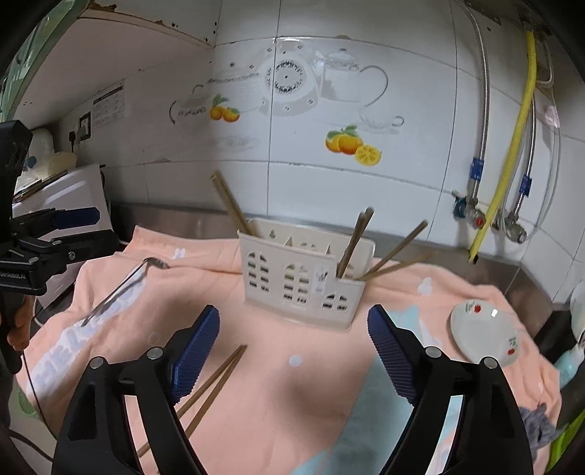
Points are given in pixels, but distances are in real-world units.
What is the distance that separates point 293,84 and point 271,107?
0.06 m

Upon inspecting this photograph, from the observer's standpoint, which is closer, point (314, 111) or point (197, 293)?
point (314, 111)

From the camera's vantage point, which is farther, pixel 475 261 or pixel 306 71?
pixel 475 261

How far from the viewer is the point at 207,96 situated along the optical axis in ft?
1.12

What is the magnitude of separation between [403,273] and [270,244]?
0.27 metres

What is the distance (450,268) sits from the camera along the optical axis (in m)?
0.38

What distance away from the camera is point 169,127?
383mm

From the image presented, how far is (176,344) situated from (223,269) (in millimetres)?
380

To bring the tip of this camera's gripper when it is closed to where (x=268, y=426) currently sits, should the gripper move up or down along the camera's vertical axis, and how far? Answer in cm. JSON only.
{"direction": "down", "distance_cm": 17.6}

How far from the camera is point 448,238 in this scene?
384mm

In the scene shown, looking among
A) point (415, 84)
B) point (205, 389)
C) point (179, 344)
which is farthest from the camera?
point (415, 84)

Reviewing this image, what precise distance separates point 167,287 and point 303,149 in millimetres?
369

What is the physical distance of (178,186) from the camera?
0.45 m

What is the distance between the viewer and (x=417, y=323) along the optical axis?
0.36m

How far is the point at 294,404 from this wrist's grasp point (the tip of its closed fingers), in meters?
0.19

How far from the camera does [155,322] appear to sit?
320mm

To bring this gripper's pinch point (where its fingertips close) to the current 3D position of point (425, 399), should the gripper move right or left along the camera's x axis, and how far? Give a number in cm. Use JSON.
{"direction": "right", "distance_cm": 4.0}

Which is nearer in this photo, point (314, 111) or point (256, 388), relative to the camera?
point (256, 388)

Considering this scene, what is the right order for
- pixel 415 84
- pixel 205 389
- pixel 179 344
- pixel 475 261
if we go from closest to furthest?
pixel 179 344
pixel 205 389
pixel 415 84
pixel 475 261

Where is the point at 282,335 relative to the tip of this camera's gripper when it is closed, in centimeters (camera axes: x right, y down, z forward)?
(-1.6, 10.0, 20.5)

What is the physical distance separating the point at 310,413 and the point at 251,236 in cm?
25.0

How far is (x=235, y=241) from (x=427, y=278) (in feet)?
1.31

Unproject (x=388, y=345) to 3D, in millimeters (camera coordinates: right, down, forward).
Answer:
(43, 43, 87)

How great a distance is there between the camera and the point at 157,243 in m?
0.49

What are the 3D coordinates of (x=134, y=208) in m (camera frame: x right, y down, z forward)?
(-0.411, -0.104, 0.479)

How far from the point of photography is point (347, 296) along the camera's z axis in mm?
309

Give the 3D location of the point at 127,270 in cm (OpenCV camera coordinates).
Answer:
(-35.2, 4.6, 38.8)
